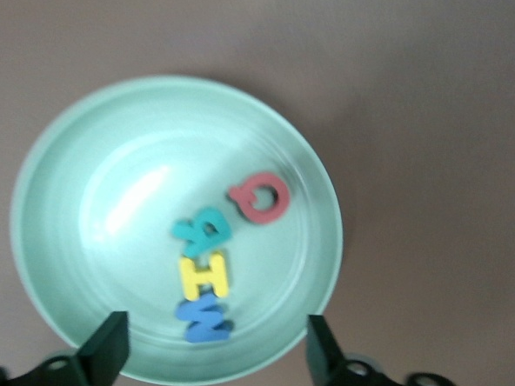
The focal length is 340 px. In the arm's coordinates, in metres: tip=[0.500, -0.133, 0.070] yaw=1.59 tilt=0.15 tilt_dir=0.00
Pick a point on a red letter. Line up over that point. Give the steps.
Red letter: pixel (243, 195)
Where the gripper would land: (224, 277)
Offset right in the image ~ 0.014 m
Offset up in the image ~ 0.056 m
Image right, in the arm's axes = (cos(yaw), sin(yaw)) = (cos(1.59), sin(1.59)) = (-0.019, 1.000)
Image up, in the arm's axes = (-sin(yaw), cos(yaw)) = (-1.000, -0.019)
Move = offset right * image right + offset up * image up = 0.014 * (-0.019, 1.000) + 0.056 * (-1.000, -0.019) = (-0.056, 0.013) m
New position = tip + move = (0.500, -0.133) + (-0.056, 0.013) = (0.444, -0.120) m
Distance to move = sqrt((-0.056)**2 + 0.013**2) = 0.057 m
Already lined up (within 0.02 m)? 0.057 >= 0.02, so no
